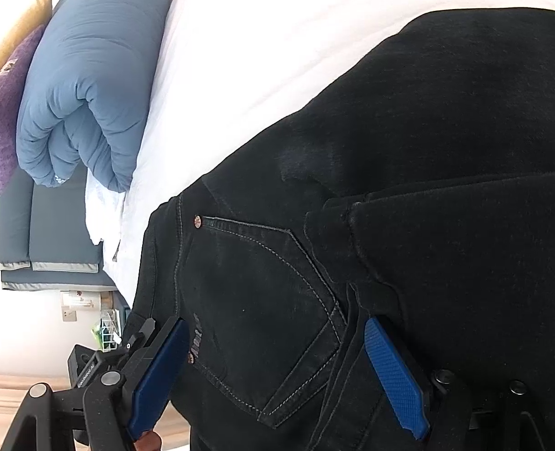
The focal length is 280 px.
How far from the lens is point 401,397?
69 mm

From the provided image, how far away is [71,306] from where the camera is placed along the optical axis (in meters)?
1.504

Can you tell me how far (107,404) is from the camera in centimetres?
5.3

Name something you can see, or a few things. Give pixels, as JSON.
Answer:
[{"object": "rolled blue duvet", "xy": [93, 86]}, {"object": "black jeans", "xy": [443, 180]}, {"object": "back pocket", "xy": [257, 317]}]

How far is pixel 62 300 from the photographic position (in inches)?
57.59
